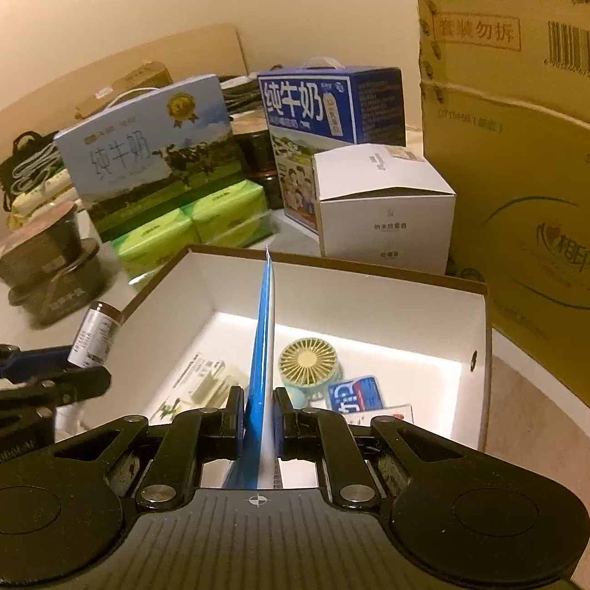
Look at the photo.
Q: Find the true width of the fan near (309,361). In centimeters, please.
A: about 6.0 centimeters
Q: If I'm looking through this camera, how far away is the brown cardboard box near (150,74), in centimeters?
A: about 109.9 centimeters
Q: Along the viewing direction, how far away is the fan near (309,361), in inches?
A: about 13.5 inches
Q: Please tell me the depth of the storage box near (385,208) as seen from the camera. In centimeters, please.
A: about 27.8 centimeters
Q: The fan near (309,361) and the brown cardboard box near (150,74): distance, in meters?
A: about 1.375 meters
